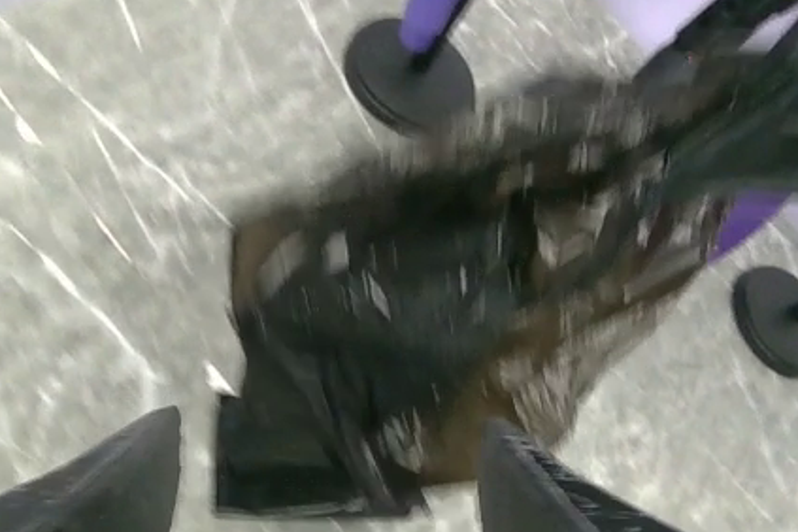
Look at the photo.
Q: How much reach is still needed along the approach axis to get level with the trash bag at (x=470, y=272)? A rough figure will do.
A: 6 centimeters
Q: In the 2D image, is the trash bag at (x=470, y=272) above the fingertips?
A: yes
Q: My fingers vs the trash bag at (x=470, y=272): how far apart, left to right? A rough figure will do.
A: 4 centimeters right
